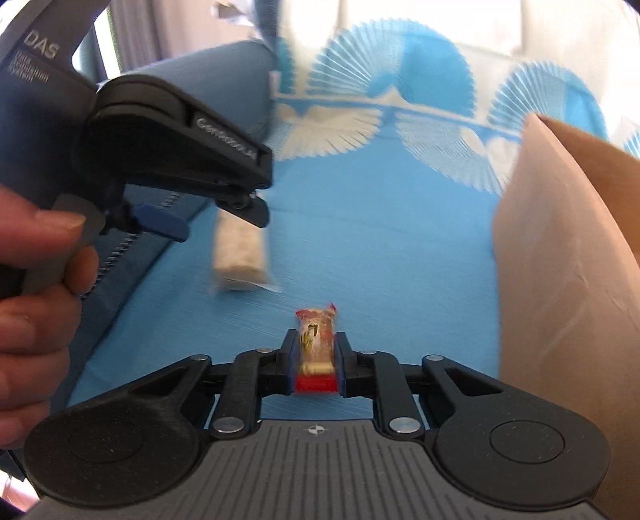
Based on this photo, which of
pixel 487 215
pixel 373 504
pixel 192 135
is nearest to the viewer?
pixel 373 504

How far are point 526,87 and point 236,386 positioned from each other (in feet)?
1.812

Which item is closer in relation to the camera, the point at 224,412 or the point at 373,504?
the point at 373,504

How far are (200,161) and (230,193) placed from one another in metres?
0.031

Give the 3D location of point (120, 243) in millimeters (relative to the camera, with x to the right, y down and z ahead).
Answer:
(-163, -21, 209)

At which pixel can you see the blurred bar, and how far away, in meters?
(240,256), 0.214 meters

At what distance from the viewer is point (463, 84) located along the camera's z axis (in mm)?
363

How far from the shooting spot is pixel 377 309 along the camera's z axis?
0.694 ft

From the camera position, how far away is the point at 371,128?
41.1 cm

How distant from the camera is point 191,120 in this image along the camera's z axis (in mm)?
84

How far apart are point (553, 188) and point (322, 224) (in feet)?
0.657

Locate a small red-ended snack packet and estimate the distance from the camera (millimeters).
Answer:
(316, 344), 128 millimeters

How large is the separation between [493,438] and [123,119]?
0.123 metres

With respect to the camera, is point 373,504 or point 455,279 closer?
point 373,504

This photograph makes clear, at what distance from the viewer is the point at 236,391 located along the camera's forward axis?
2.76 inches

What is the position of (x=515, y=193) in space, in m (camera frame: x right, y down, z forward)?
(0.176, -0.067, 0.218)

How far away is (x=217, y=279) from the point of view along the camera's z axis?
209mm

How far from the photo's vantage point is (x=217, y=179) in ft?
0.376

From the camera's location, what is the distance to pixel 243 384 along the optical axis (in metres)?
0.074
